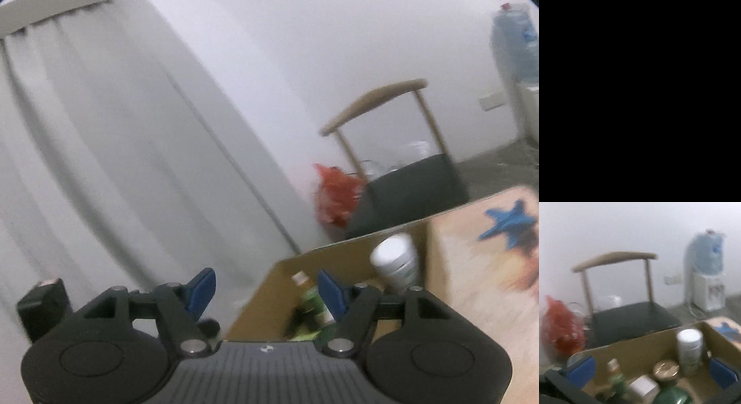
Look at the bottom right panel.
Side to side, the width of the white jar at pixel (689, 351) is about 6 cm.
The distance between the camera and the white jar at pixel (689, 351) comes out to 39 cm.
